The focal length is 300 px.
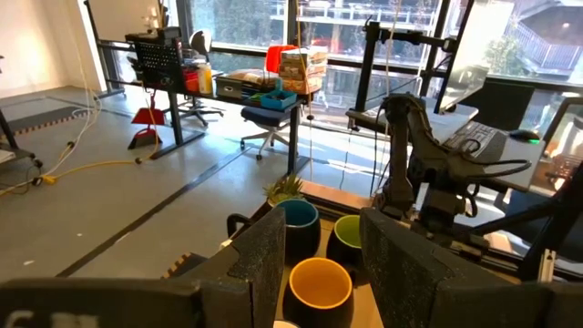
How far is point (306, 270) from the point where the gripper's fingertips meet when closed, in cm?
35.4

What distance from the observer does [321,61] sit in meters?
2.656

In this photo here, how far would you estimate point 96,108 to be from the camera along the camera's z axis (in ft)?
13.104

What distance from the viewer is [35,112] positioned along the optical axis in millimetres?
3676

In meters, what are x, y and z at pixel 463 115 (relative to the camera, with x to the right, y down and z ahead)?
(0.875, -0.269, 1.517)

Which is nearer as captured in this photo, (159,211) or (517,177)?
(517,177)

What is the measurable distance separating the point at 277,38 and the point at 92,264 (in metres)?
3.090

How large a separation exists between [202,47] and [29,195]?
2294mm

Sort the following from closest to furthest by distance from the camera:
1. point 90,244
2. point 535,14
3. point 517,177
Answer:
point 517,177 < point 90,244 < point 535,14

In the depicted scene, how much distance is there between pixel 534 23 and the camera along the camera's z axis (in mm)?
2824

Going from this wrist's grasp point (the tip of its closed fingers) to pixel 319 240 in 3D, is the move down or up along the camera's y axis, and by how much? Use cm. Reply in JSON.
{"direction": "down", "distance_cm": 11.9}

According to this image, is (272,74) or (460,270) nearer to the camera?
(460,270)

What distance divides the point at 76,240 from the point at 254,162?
1611 mm

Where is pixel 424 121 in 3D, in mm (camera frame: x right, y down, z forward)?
(318, -112, 720)

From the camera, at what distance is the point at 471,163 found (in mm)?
564

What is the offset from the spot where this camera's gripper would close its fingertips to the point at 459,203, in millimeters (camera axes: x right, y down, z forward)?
(294, 48, 429)

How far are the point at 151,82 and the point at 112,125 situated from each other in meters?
1.410

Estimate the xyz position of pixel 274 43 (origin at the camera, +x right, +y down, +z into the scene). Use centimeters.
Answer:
(-24.9, -156.6, 371.3)

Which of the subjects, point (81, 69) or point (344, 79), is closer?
point (344, 79)

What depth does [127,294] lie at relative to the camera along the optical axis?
0.035m

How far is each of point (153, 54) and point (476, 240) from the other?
2.663 m

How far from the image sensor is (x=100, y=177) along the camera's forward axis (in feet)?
8.548

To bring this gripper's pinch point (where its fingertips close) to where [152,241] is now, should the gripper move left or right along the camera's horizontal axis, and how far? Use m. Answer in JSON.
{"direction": "left", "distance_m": 0.958}

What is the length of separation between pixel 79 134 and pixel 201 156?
4.967ft

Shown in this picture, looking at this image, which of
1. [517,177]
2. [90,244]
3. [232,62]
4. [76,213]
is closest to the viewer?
[517,177]

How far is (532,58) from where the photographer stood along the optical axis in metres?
2.928

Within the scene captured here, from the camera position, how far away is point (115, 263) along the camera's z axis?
1.771 meters
